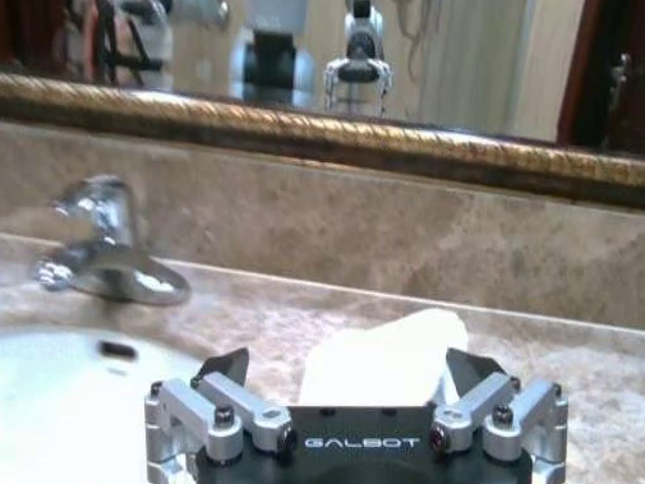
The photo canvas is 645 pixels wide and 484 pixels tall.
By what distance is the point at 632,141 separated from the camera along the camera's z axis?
49.75 inches

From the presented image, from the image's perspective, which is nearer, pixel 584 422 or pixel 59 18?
pixel 584 422

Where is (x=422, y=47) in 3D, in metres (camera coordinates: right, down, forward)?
(0.659, -0.955, 2.632)

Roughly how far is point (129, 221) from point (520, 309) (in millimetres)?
459

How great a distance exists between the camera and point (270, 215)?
0.486 meters

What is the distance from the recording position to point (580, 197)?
1.446 ft

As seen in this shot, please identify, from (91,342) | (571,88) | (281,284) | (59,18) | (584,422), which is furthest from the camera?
(59,18)

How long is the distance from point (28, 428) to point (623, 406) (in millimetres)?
580

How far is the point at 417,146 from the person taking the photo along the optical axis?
0.444 m

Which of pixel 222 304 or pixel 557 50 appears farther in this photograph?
pixel 557 50

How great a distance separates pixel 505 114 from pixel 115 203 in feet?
6.850

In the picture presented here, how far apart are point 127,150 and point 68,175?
0.278 feet

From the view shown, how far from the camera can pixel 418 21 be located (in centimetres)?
259.5

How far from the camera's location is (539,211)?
0.448 metres

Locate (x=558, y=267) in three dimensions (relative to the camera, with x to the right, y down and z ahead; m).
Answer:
(0.271, 0.021, 0.462)

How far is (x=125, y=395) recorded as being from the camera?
0.404 meters

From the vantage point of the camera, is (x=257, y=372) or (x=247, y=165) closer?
(x=257, y=372)

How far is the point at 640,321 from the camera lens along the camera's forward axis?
0.469 metres

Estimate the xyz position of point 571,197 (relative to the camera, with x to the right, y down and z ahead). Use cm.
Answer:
(27.5, -3.7, 44.2)

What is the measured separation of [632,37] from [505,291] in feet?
4.009

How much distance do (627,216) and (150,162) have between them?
0.542 metres

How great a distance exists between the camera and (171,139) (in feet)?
1.570

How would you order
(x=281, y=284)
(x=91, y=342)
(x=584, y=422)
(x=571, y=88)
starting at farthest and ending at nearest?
(x=571, y=88), (x=281, y=284), (x=91, y=342), (x=584, y=422)
